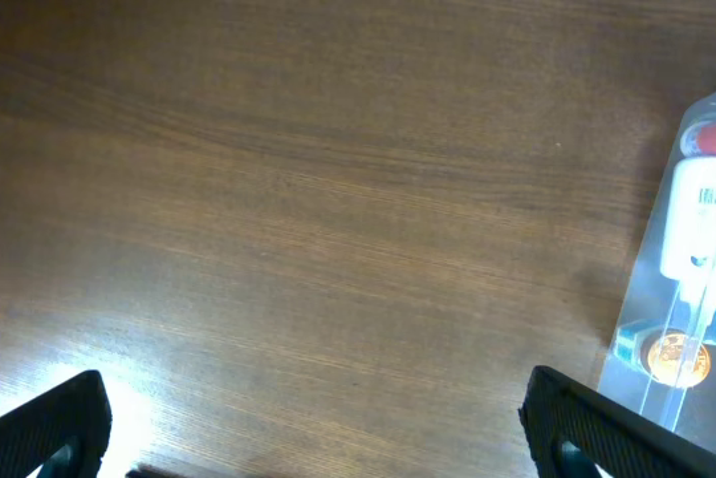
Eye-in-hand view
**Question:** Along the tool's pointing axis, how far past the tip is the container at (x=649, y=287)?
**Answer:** I'd say 22.4cm.

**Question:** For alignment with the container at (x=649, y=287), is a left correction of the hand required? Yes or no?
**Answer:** no

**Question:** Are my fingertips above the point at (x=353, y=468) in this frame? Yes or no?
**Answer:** Yes.

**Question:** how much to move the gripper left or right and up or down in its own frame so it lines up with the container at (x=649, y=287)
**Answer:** It's 26.7cm to the right and 11.5cm down.

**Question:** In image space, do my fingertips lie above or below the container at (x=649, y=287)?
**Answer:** In the shot, the fingertips are below the container at (x=649, y=287).

